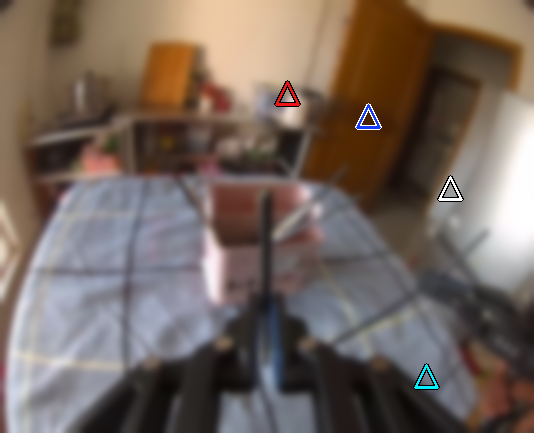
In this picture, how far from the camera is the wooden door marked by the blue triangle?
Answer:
143.9 cm
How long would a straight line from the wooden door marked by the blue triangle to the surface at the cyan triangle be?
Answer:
160.9 cm
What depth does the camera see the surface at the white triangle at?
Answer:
212.1 cm
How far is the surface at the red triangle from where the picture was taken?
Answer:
128.6 cm
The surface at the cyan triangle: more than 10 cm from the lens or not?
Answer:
Yes
